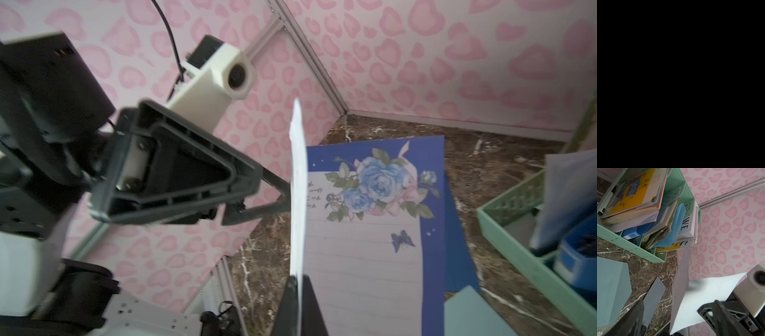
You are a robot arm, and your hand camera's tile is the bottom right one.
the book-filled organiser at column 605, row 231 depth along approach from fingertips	9.4 inches.
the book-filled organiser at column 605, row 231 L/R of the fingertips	Left.
